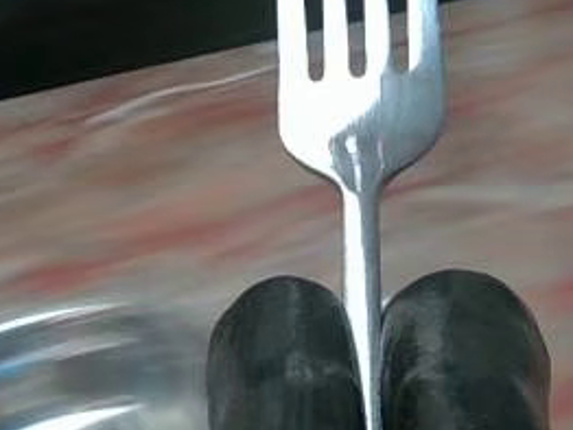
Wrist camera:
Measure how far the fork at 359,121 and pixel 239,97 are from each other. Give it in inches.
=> The actual distance between the fork at 359,121 and pixel 239,97 is close to 26.7 inches.
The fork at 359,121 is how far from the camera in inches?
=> The estimated depth of the fork at 359,121 from the camera is 4.9 inches.
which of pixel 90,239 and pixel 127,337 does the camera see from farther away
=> Of pixel 90,239 and pixel 127,337, the camera is farther from pixel 90,239.
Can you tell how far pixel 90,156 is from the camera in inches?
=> From the viewpoint of this photo, pixel 90,156 is 28.7 inches away.
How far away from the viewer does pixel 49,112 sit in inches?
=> Pixel 49,112 sits 35.3 inches from the camera.
